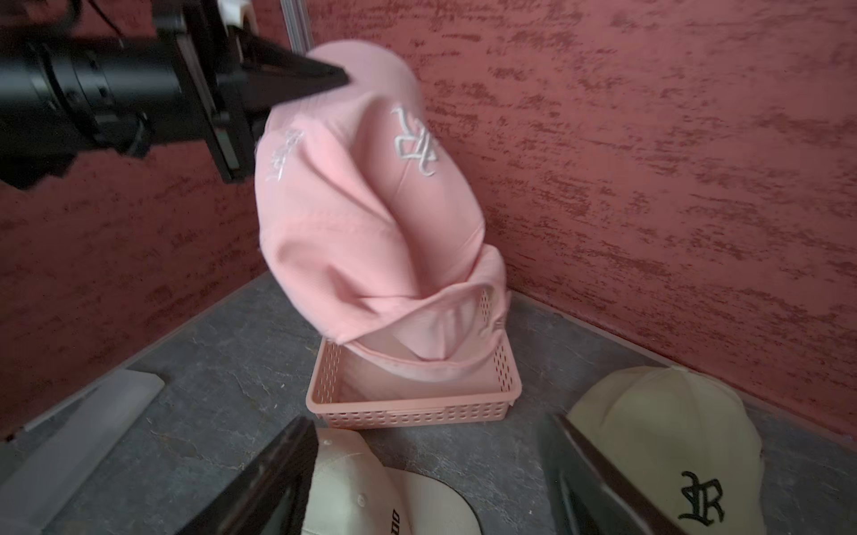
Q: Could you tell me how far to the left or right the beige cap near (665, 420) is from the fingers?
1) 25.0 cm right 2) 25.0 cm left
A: 1
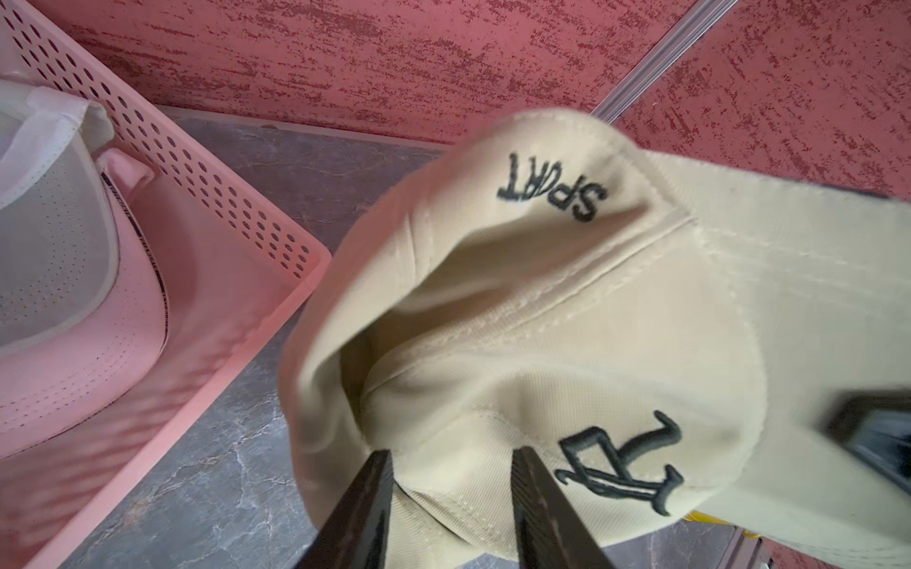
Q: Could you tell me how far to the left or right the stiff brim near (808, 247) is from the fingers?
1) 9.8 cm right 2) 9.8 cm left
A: 1
